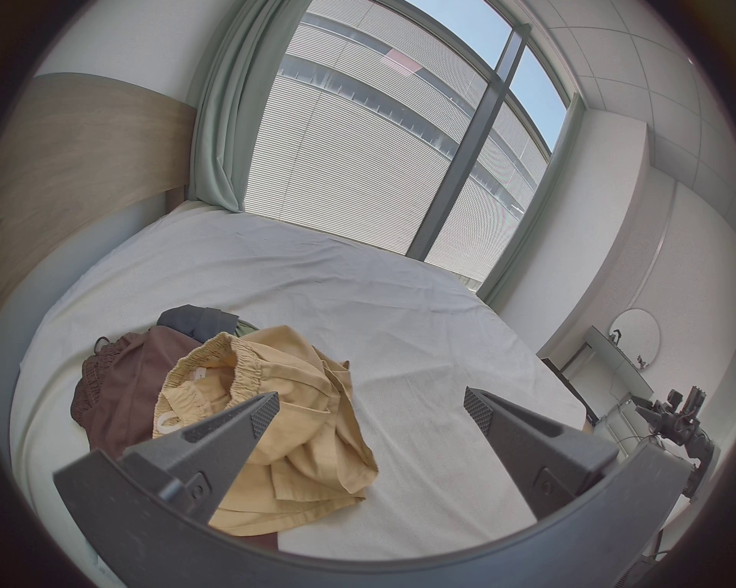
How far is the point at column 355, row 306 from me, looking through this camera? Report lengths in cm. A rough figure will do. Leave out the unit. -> 62
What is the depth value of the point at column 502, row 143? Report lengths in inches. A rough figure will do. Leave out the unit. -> 46
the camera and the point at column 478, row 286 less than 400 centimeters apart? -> yes
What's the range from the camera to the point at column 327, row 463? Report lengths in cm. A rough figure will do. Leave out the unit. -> 19
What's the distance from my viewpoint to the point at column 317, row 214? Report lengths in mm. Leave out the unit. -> 1179
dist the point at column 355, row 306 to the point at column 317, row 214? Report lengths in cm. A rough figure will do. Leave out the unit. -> 83
